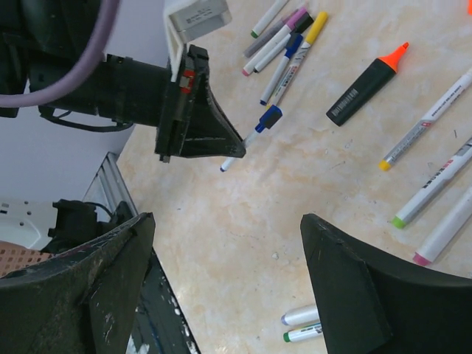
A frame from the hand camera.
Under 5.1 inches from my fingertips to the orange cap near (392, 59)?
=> No
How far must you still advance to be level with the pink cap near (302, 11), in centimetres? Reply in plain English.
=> The forward distance from the fingertips along the tool axis to the pink cap near (302, 11) is 34 centimetres.
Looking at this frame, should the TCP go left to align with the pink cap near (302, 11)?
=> No
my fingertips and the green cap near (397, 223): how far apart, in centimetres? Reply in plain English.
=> The separation between the fingertips and the green cap near (397, 223) measures 17 centimetres.
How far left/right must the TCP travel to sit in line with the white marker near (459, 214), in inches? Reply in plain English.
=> The left/right displacement of the white marker near (459, 214) relative to the tool tip is 7 inches to the right.
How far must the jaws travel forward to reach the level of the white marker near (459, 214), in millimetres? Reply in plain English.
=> Moving straight along its axis, the tool tip reaches the level of the white marker near (459, 214) after 38 millimetres.
